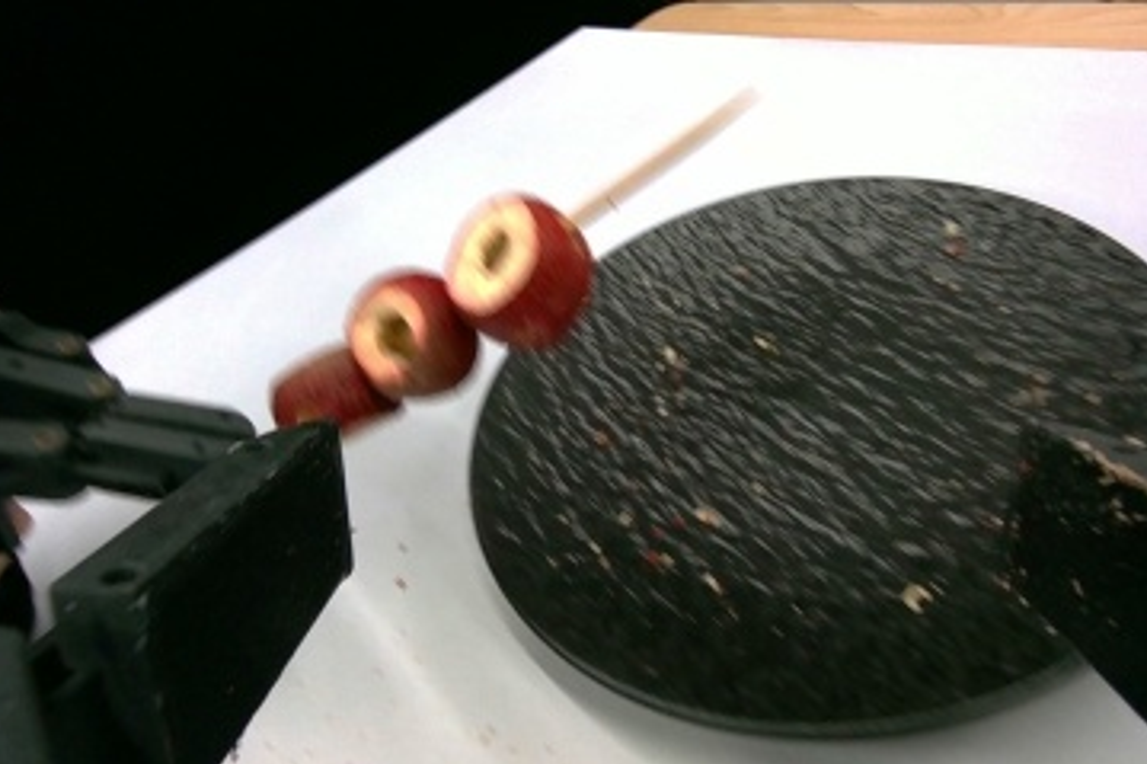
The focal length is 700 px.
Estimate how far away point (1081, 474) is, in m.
0.08
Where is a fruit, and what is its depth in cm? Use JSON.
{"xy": [519, 263], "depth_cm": 14.9}
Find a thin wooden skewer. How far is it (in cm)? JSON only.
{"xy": [698, 135], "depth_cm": 38.2}
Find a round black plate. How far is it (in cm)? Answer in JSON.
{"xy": [742, 468], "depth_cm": 20.8}
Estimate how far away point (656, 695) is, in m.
0.16
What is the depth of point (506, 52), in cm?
100.7
